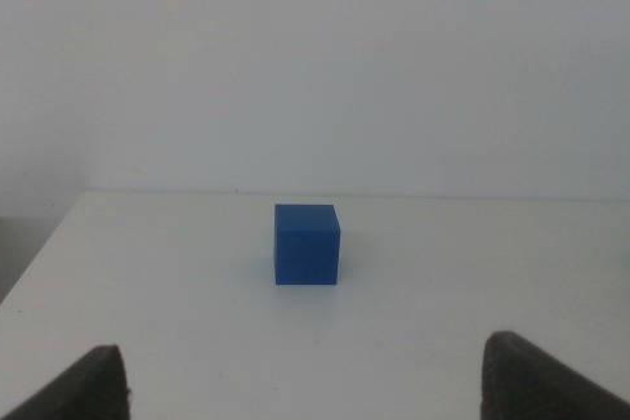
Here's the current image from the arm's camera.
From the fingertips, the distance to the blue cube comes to 350 mm.
